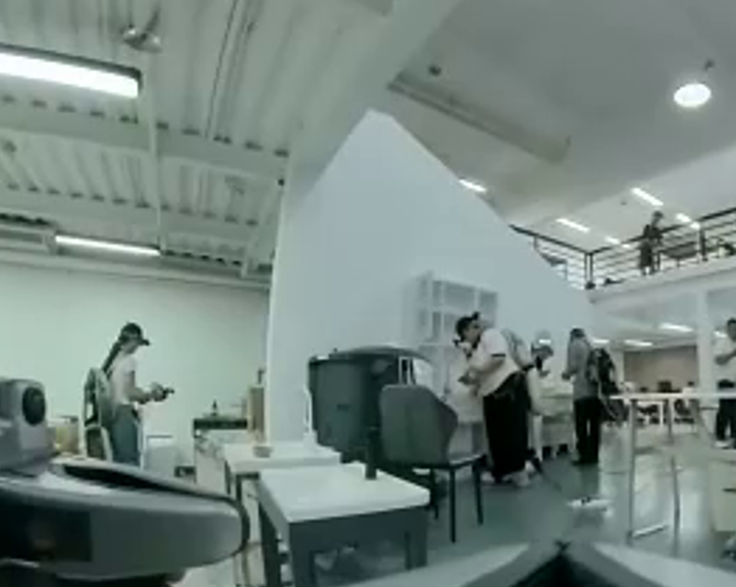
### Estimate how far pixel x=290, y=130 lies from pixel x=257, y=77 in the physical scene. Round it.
around 52 cm

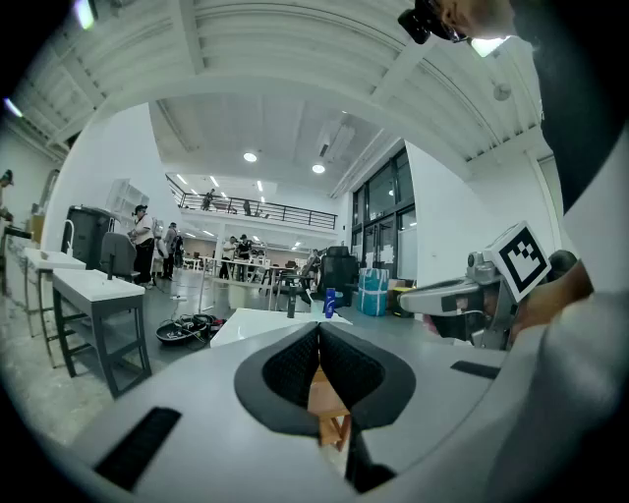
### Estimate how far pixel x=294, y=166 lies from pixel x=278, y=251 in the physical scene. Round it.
around 416 cm

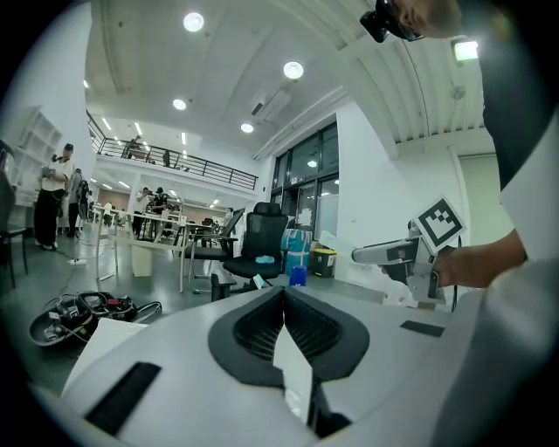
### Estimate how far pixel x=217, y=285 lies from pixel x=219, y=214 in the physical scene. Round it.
around 709 cm

